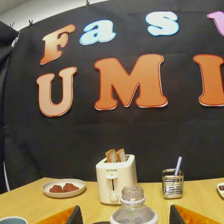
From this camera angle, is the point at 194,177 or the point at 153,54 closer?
the point at 194,177

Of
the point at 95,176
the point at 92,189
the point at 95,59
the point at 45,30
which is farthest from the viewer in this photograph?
the point at 45,30

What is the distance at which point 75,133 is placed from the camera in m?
0.902

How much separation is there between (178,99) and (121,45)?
474 millimetres

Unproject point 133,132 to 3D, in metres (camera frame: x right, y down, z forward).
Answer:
(0.101, 0.107, 0.792)

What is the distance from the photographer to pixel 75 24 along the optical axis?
1.124 meters

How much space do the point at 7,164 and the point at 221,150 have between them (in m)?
1.368

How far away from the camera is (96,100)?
2.891 feet

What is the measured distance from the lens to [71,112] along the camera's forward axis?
0.931 metres

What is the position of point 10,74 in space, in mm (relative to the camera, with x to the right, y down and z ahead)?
(-837, -383, 1221)

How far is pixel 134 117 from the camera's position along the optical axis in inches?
31.52

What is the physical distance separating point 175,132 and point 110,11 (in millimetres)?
1052

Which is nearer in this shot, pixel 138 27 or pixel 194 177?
pixel 194 177

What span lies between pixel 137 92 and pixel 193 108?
0.277 metres

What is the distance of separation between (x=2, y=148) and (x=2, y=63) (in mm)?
813

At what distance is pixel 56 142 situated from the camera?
3.092ft

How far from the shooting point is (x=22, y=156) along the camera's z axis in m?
1.024

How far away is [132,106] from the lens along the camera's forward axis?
812 millimetres

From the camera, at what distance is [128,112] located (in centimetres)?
81.4

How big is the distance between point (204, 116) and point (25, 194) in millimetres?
910

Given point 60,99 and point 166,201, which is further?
point 60,99

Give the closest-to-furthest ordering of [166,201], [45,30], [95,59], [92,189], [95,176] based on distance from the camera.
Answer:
[166,201] < [92,189] < [95,176] < [95,59] < [45,30]

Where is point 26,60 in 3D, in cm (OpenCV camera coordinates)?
(-67.6, -48.8, 119.8)
